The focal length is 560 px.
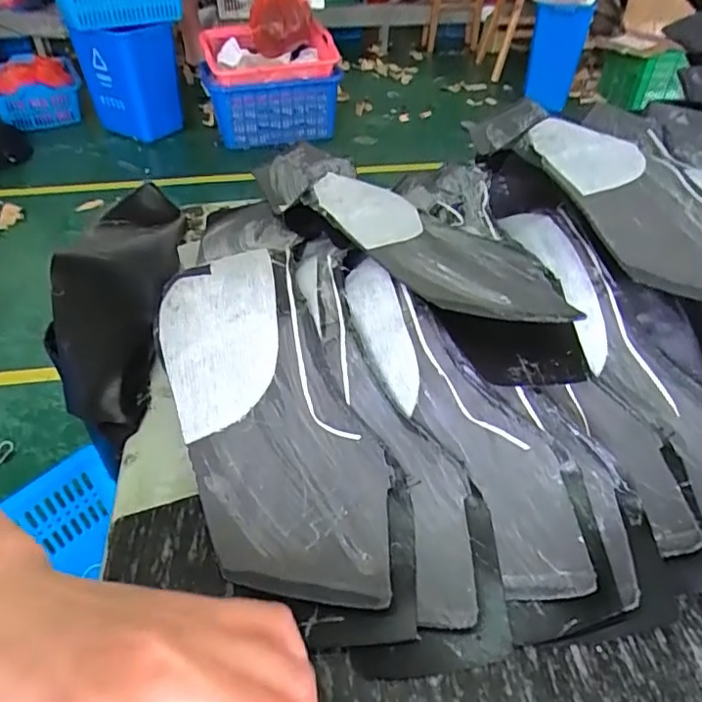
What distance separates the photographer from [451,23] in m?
2.15

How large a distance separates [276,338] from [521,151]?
7.48 inches

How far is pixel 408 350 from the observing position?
0.27 metres

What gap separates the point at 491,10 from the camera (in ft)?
7.22

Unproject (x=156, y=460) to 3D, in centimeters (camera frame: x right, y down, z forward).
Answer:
(-10.7, 6.0, 30.9)

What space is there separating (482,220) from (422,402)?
5.74 inches

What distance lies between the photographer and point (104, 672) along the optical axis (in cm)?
15.4

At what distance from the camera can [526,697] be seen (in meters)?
0.20

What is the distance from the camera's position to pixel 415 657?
0.21 m

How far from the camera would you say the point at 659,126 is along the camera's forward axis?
404mm

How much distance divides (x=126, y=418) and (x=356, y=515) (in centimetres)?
16.2

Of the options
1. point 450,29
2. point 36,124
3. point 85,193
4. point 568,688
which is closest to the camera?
point 568,688

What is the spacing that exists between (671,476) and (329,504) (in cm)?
15.1

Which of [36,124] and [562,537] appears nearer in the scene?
[562,537]

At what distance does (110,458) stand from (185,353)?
11.1cm

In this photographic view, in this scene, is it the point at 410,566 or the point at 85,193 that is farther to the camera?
the point at 85,193

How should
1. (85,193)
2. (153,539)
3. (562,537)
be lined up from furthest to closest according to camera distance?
(85,193)
(153,539)
(562,537)

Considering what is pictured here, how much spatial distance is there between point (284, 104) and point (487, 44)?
1.03 meters

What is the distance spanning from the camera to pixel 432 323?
0.27m

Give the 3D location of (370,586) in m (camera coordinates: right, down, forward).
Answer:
(0.007, 0.092, 0.220)

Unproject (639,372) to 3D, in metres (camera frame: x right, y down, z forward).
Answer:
(0.143, 0.011, 0.280)

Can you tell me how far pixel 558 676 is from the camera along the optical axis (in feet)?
0.68

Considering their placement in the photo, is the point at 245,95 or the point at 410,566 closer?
the point at 410,566
